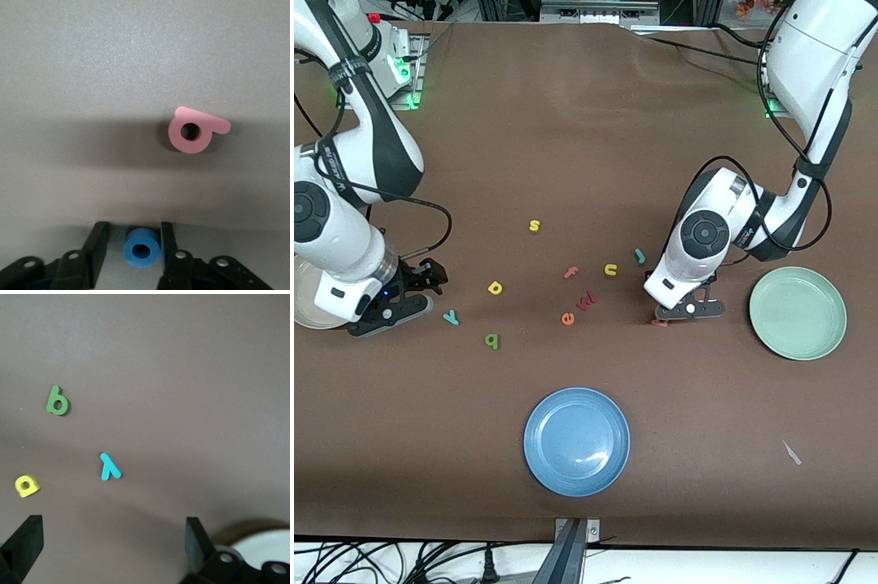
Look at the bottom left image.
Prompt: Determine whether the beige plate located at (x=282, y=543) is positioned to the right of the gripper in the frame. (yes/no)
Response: yes

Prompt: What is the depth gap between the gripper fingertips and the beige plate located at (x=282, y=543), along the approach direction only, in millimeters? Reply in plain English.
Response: Measured along the approach axis, the fingertips are short of the beige plate located at (x=282, y=543) by 115 mm.

